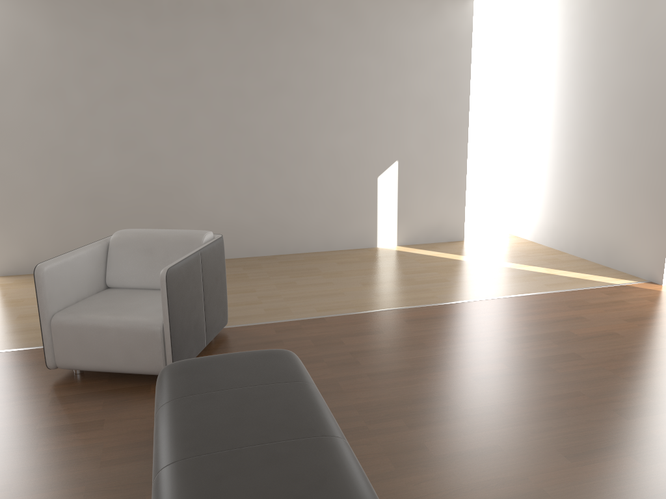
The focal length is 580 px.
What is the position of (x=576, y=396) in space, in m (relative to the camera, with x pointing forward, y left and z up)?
(2.96, -1.25, -0.75)

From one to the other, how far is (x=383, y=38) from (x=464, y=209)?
2.06 metres

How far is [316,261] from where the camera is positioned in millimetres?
5738

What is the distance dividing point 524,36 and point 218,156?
362 centimetres

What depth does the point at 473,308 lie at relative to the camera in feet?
14.1

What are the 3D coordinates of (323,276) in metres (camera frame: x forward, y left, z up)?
(5.20, 0.09, -0.24)

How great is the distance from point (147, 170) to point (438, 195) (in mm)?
3067

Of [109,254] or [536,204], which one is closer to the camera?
[109,254]

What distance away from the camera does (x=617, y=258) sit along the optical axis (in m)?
5.28

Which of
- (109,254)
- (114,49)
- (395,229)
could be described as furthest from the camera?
(395,229)

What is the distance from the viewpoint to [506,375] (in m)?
3.20

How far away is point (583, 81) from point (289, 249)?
10.9ft

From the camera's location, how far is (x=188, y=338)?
323 centimetres

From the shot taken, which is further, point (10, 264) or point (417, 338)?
point (10, 264)

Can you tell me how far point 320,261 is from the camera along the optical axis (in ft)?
18.8

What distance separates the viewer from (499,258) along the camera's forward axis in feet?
19.0

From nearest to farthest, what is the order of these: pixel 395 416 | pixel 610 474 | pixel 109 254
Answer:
pixel 610 474 < pixel 395 416 < pixel 109 254

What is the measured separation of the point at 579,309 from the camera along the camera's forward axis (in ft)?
14.0

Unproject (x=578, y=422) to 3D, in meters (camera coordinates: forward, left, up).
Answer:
(2.71, -1.15, -0.81)

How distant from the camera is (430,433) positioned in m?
2.63

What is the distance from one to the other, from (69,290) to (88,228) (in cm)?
234

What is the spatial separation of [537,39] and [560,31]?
1.26 ft

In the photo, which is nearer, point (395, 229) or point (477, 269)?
point (477, 269)
